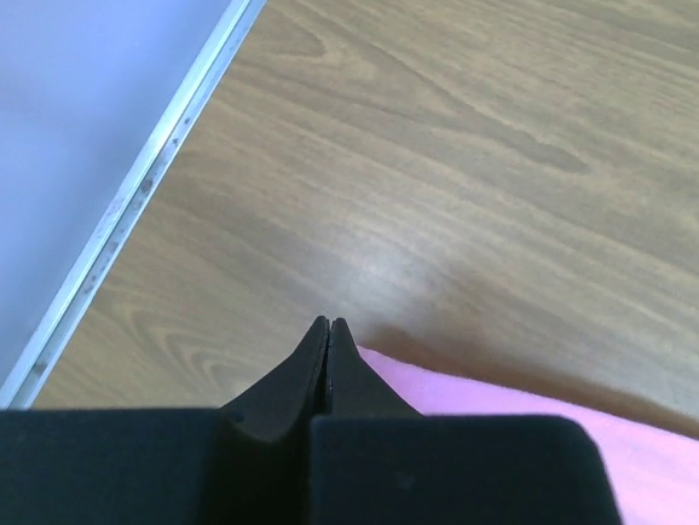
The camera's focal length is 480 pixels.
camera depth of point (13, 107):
21.4 cm
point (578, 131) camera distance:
21.0 cm
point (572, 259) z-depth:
20.5 cm
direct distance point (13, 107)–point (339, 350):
20.3 cm
